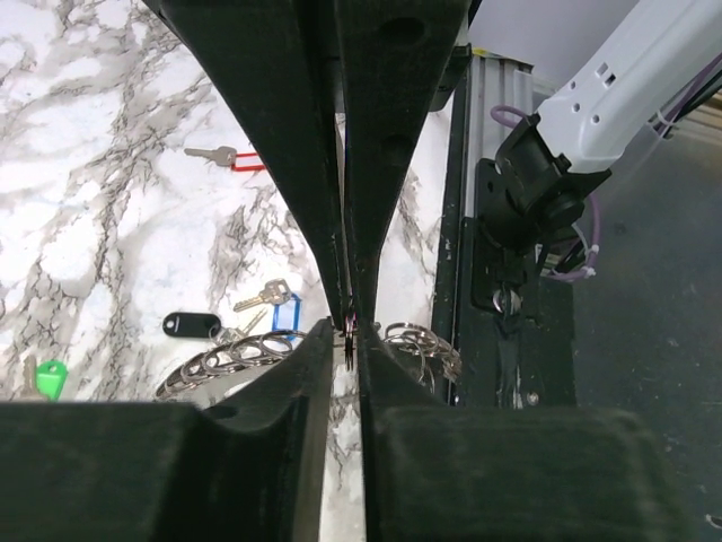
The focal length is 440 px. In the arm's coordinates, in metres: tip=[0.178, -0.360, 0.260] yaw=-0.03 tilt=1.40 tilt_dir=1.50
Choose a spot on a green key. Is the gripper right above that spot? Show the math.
Green key: at (51, 375)
Where the gripper would land: (299, 445)
Offset right in the image ≈ -0.196 m
Offset up in the image ≈ 0.044 m
Image right, in the arm's axes = (cos(yaw), sin(yaw)) = (cos(-0.03), sin(-0.03)) = (1.000, -0.030)
Image up, in the arm's axes = (-sin(yaw), cos(yaw)) = (0.030, 1.000)
Move = offset right × image right + offset up × image up = -0.196 × (1.000, -0.030) + 0.044 × (0.030, 1.000) = (-0.195, 0.050) m
Goal = tip + move = (0.178, -0.360) + (-0.195, 0.050) = (-0.017, -0.310) m
Distance to move = √((-0.195)² + 0.050²) = 0.201 m
Lined up (within 0.02 m)? 0.201 ≥ 0.02, so no
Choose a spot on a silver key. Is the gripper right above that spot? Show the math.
Silver key: at (276, 293)
Where the gripper would land: (299, 445)
Offset right in the image ≈ -0.031 m
Offset up in the image ≈ 0.132 m
Image right, in the arm's axes = (cos(yaw), sin(yaw)) = (cos(-0.03), sin(-0.03)) = (1.000, -0.030)
Image up, in the arm's axes = (-sin(yaw), cos(yaw)) = (0.030, 1.000)
Move = offset right × image right + offset up × image up = -0.031 × (1.000, -0.030) + 0.132 × (0.030, 1.000) = (-0.027, 0.133) m
Goal = tip + move = (0.178, -0.360) + (-0.027, 0.133) = (0.151, -0.227) m
Distance to move = √((-0.027)² + 0.133²) = 0.136 m
Lined up (within 0.02 m)? 0.136 ≥ 0.02, so no
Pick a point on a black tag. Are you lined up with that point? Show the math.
Black tag: at (178, 324)
Where the gripper would land: (299, 445)
Offset right in the image ≈ -0.110 m
Offset up in the image ≈ 0.093 m
Image right, in the arm's axes = (cos(yaw), sin(yaw)) = (cos(-0.03), sin(-0.03)) = (1.000, -0.030)
Image up, in the arm's axes = (-sin(yaw), cos(yaw)) = (0.030, 1.000)
Move = offset right × image right + offset up × image up = -0.110 × (1.000, -0.030) + 0.093 × (0.030, 1.000) = (-0.107, 0.096) m
Goal = tip + move = (0.178, -0.360) + (-0.107, 0.096) = (0.071, -0.264) m
Distance to move = √((-0.107)² + 0.096²) = 0.144 m
Lined up (within 0.02 m)? 0.144 ≥ 0.02, so no
